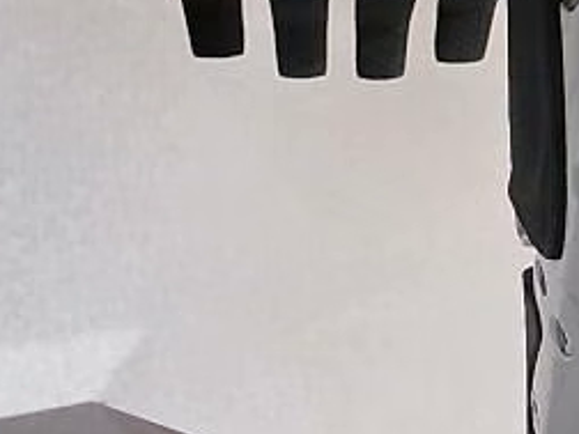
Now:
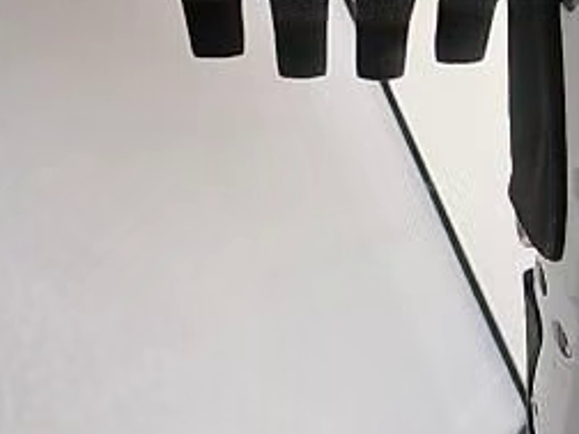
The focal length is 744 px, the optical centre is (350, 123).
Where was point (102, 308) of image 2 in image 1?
[353, 245]
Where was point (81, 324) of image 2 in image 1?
[334, 255]
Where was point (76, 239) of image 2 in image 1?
[339, 176]
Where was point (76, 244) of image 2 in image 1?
[339, 180]
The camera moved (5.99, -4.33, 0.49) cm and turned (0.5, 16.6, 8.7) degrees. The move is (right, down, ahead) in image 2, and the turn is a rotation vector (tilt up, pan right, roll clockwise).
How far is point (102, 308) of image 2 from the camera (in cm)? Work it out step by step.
In image 1: (353, 245)
Lens distortion: small
Corrected for the turn = (353, 245) rotated by (-0.5, -16.6, -8.7) degrees = (152, 271)
Parallax in x = 152 − 102 = 50 px
Pixels from centre = 152 − 350 = -198 px
Depth = (focal length × move right − pixels from centre × move ahead) / parallax = (744 × 5.99 − (-198) × 0.49) / 50 = (4456.56 − (-97.02)) / 50 = 4553.58 / 50 = 91.1 cm
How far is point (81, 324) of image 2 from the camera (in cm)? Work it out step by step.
In image 1: (334, 255)
Lens distortion: small
Corrected for the turn = (334, 255) rotated by (-0.5, -16.6, -8.7) degrees = (134, 286)
Parallax in x = 134 − 81 = 53 px
Pixels from centre = 134 − 350 = -216 px
Depth = (focal length × move right − pixels from centre × move ahead) / parallax = (744 × 5.99 − (-216) × 0.49) / 53 = (4456.56 − (-105.84)) / 53 = 4562.4 / 53 = 86.1 cm
